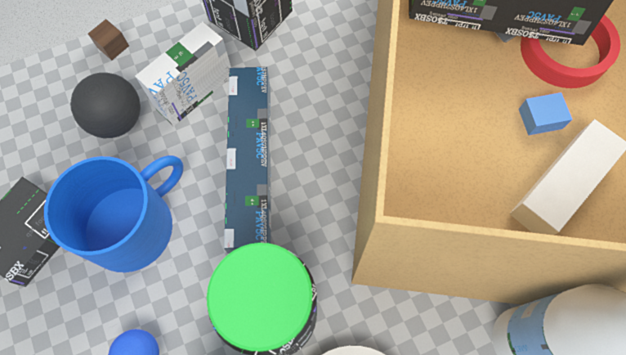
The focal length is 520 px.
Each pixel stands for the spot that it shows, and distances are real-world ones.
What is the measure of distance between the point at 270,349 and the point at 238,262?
6.4 cm

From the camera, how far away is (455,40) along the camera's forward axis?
584 millimetres

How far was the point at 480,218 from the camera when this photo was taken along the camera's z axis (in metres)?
0.51

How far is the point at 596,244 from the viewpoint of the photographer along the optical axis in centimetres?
28.2

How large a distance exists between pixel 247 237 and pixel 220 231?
5.3 centimetres

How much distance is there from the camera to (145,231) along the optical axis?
446 mm

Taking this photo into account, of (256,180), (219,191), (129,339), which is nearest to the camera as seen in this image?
(129,339)

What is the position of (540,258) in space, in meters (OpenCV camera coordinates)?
(0.139, 0.049, 0.317)

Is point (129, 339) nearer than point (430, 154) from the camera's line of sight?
Yes

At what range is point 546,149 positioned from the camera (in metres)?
0.54

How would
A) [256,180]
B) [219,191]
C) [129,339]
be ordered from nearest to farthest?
[129,339] → [256,180] → [219,191]

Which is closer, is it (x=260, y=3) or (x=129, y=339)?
(x=129, y=339)

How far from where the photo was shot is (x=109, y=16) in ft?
5.51

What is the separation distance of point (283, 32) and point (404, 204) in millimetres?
242

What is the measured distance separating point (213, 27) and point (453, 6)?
0.877ft

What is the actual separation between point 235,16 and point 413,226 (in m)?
0.35

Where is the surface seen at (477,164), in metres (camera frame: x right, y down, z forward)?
(0.169, -0.014, 0.532)

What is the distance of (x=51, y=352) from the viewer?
47.4 centimetres

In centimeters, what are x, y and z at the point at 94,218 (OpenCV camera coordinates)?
(-21.8, 4.1, 51.4)

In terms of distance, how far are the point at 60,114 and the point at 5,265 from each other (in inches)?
6.79

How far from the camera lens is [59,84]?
57.2 centimetres

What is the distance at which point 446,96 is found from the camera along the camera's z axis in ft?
1.83
